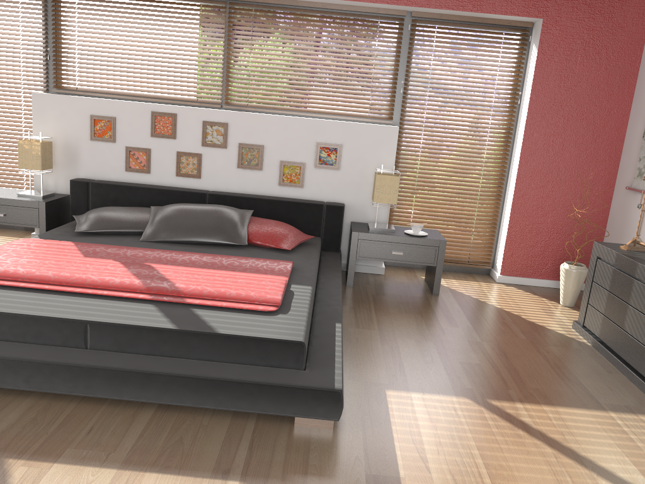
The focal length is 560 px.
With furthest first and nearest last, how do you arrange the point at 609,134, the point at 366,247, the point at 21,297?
1. the point at 609,134
2. the point at 366,247
3. the point at 21,297

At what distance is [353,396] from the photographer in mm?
2559

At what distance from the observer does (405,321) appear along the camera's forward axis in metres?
3.59

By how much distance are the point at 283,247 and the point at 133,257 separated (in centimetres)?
99

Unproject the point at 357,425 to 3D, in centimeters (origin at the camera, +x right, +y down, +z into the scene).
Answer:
(14, 76, 231)

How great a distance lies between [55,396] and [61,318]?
1.05 ft

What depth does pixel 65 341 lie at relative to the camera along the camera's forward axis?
2.36 metres

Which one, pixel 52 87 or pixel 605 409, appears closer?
pixel 605 409

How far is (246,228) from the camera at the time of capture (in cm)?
389

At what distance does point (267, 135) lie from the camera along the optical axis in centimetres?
441

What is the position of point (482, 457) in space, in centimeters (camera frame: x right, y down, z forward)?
(62, 84, 218)

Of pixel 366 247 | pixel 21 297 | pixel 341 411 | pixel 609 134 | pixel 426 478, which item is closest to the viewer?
pixel 426 478

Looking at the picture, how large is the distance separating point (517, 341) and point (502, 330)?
169 mm

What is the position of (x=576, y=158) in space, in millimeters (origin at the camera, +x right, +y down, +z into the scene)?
(2033, -669, 4480)

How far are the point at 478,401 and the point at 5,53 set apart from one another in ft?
15.0

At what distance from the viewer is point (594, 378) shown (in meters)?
2.99

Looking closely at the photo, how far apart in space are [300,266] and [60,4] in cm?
309

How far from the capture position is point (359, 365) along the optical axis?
113 inches

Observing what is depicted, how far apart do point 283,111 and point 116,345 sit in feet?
9.12

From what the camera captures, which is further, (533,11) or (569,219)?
(569,219)

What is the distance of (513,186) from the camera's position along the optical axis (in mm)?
4586

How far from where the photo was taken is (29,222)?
13.7ft

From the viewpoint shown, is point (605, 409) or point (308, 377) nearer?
point (308, 377)
